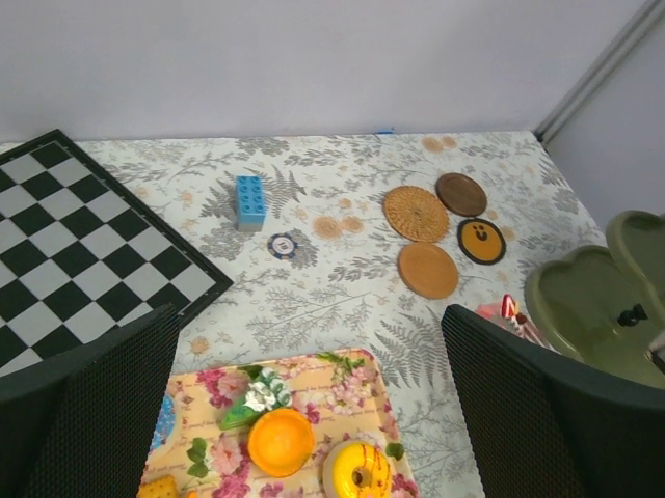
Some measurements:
What's the depth of the spot at pixel column 247, row 138 in this frame? -> Maybe 26.7 in.
What's the depth of the spot at pixel column 324, row 205 in this frame? -> Maybe 25.4 in.
What's the depth of the spot at pixel column 364, row 478 in this frame? -> Maybe 17.1 in.
